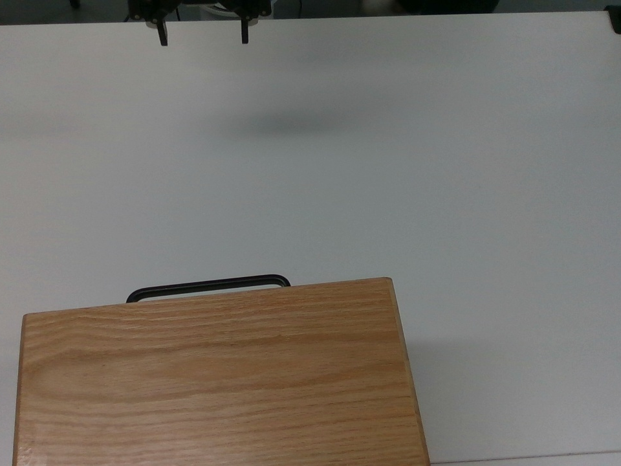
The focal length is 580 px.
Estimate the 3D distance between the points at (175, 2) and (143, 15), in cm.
4.7
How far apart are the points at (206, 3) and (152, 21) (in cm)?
6.4
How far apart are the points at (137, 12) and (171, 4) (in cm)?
4.1
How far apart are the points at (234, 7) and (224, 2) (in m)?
0.012
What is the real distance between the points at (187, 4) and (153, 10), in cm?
3.9
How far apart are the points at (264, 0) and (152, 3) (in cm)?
12.3
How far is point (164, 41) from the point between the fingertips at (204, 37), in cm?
4.6
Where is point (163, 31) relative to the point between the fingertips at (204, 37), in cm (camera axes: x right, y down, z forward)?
-4.2, 0.2, -2.5
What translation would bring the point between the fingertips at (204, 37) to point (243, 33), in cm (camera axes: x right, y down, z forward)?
4.7, 0.1, -1.5
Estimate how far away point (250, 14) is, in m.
0.633
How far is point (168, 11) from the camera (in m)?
0.612
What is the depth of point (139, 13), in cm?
61.8
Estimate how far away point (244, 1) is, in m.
0.636
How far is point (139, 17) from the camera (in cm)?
62.4
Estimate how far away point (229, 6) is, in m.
0.612
